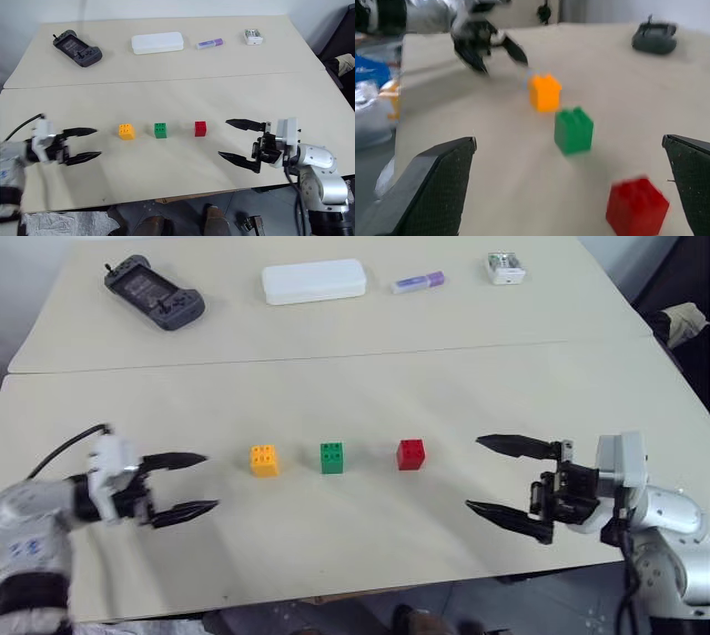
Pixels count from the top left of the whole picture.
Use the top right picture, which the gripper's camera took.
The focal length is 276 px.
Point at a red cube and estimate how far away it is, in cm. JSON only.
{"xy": [638, 210], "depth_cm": 19.0}
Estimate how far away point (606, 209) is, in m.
0.234
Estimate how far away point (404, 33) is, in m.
0.408
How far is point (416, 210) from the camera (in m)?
0.060
